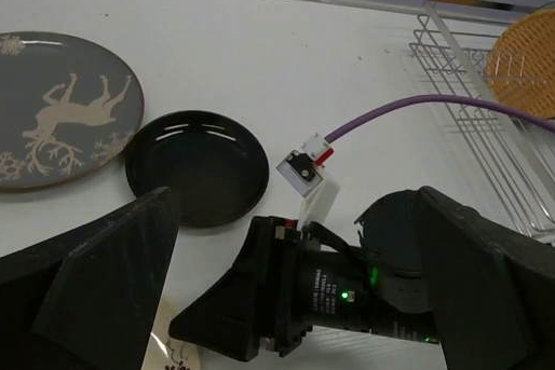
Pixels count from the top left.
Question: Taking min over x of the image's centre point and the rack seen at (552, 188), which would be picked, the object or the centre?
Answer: the centre

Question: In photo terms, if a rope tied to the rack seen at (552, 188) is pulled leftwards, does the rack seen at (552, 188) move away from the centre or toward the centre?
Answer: toward the centre

